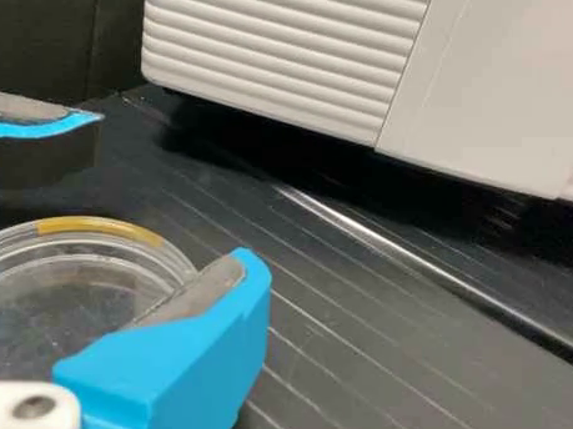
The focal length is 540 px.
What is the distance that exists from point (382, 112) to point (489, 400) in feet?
0.441

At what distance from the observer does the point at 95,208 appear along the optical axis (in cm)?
25.5

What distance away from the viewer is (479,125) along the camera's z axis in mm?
264

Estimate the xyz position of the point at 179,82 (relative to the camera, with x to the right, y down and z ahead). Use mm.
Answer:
(-56, -69, 278)

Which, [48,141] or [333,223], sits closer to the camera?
[48,141]

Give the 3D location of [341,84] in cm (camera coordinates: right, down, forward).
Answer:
(2.6, -6.3, 26.4)

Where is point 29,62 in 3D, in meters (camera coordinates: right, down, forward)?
(-0.258, -0.153, 0.529)

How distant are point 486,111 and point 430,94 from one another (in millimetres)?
26

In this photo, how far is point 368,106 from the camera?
0.267 metres

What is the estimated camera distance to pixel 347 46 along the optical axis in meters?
0.253

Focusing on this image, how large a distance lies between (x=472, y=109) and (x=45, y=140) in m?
0.187

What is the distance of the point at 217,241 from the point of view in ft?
0.845

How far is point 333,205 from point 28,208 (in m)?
0.158

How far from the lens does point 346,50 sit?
25.4 cm

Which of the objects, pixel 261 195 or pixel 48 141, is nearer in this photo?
pixel 48 141

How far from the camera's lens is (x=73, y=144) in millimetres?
210

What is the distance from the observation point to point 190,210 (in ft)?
0.891

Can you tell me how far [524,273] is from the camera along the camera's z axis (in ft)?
0.970

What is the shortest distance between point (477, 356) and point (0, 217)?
0.706 feet

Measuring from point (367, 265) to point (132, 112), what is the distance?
0.584ft
